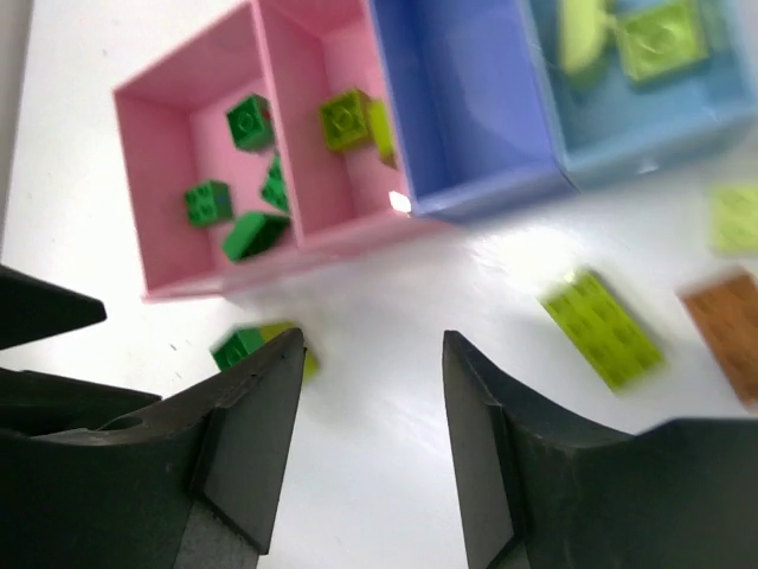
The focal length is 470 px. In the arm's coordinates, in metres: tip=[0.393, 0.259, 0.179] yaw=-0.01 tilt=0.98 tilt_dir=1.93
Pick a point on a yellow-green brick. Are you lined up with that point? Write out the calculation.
Yellow-green brick: at (602, 328)
Going straight down, the gripper lands at: (506, 315)
Gap right in the image ≈ 0.056 m
Gap up in the image ≈ -0.004 m
Image right, in the arm's axes = (cos(yaw), sin(yaw)) = (cos(-0.01), sin(-0.01)) = (1.000, -0.010)
Image up, in the arm's axes = (-sin(yaw), cos(yaw)) = (0.010, 1.000)
Move = gap right × image right + gap up × image up = 0.056 × (1.000, -0.010) + (-0.004) × (0.010, 1.000) = (0.056, -0.005) m
Target = tip + move = (0.393, 0.259) + (0.056, -0.005) = (0.449, 0.254) m
Distance to move = √(0.056² + (-0.005)²) = 0.056 m
Lined up (within 0.02 m)? 0.056 ≥ 0.02, so no
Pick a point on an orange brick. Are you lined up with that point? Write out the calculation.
Orange brick: at (725, 332)
Going straight down, the gripper lands at: (506, 315)
Gap right in the image ≈ 0.112 m
Gap up in the image ≈ -0.004 m
Image right, in the arm's axes = (cos(yaw), sin(yaw)) = (cos(-0.01), sin(-0.01)) = (1.000, -0.010)
Image up, in the arm's axes = (-sin(yaw), cos(yaw)) = (0.010, 1.000)
Move = gap right × image right + gap up × image up = 0.112 × (1.000, -0.010) + (-0.004) × (0.010, 1.000) = (0.112, -0.005) m
Target = tip + move = (0.393, 0.259) + (0.112, -0.005) = (0.505, 0.254) m
Distance to move = √(0.112² + (-0.005)²) = 0.112 m
Lined up (within 0.02 m)? 0.112 ≥ 0.02, so no
